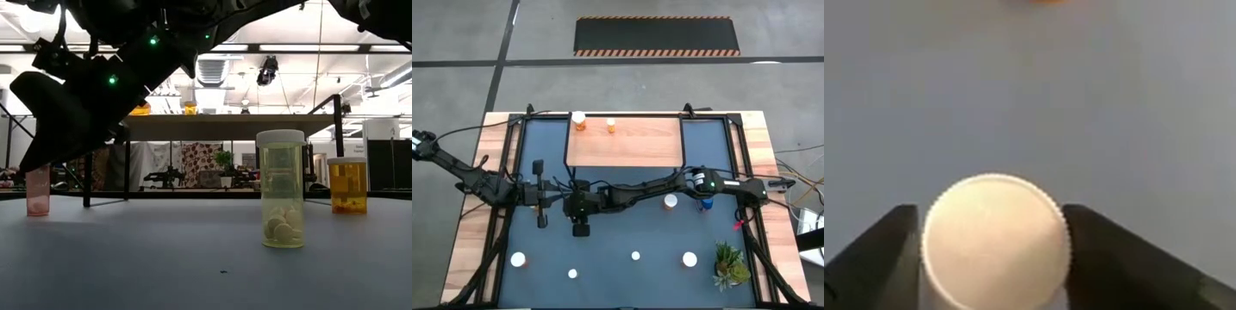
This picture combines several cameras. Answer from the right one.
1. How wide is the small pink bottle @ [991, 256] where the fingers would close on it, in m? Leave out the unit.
0.027
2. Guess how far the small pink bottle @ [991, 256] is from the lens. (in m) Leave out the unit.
0.097
